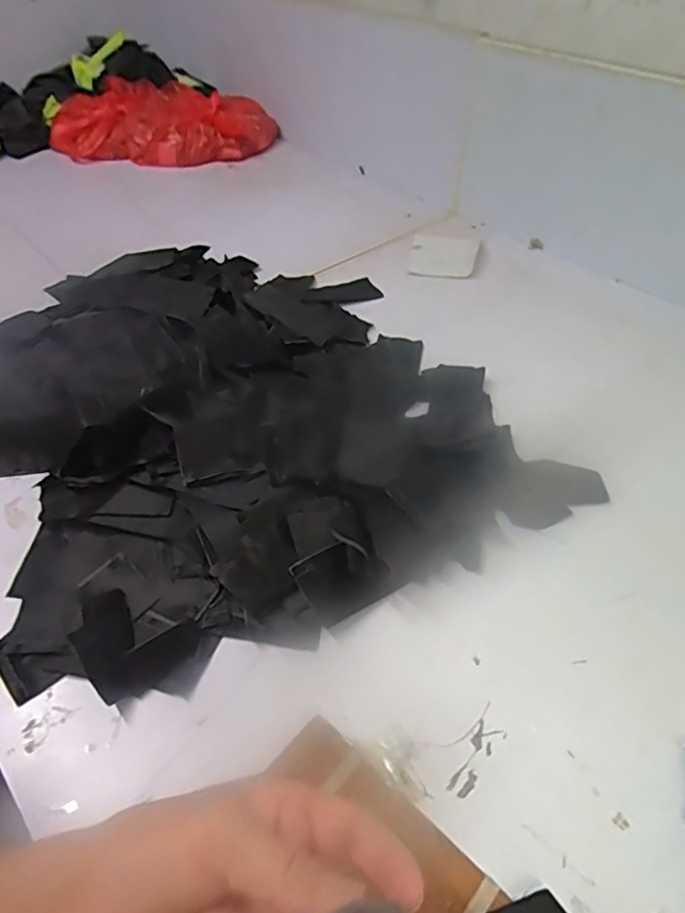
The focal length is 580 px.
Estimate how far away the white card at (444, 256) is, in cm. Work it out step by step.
Edges: (409, 255), (477, 259)
Physical size: about 9.8 cm
Size in the image = sqrt((477 - 409)^2 + (259 - 255)^2) = 68 px
Depth = focal length * physical size / size in the image = 580 * 9.8 / 68 = 83.6 cm
